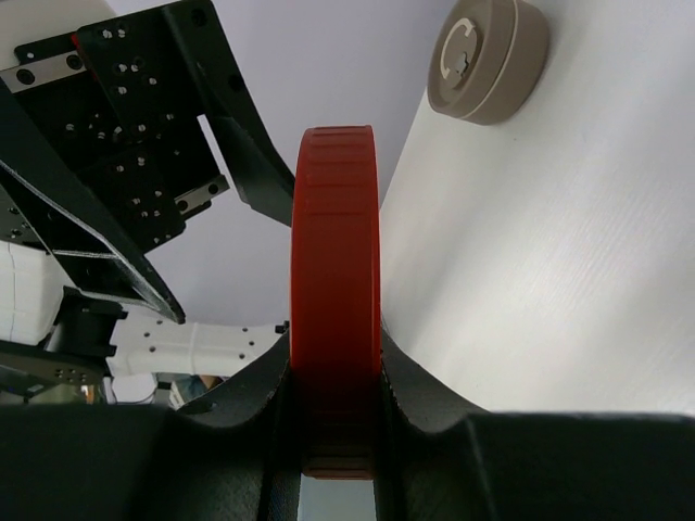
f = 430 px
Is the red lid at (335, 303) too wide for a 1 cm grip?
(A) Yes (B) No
A
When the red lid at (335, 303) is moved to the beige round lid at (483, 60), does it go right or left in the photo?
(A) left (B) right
B
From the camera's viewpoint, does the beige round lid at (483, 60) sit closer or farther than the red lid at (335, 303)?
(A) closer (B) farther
B
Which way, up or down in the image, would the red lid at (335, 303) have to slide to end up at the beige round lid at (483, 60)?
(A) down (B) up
B
